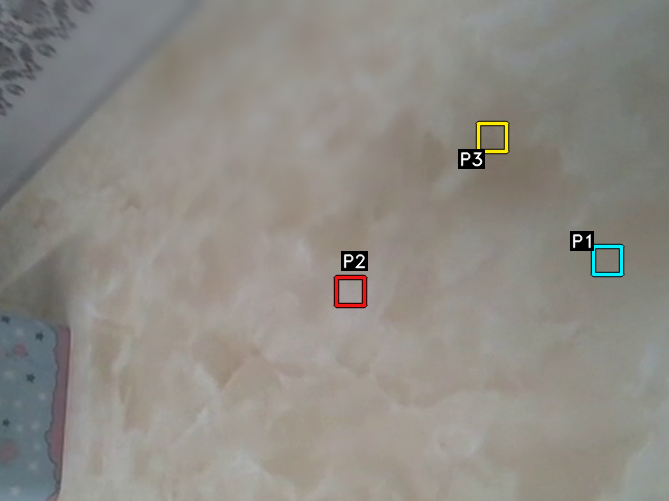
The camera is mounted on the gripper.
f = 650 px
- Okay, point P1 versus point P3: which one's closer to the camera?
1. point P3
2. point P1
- 2
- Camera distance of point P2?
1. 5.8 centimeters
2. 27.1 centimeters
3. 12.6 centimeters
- 2
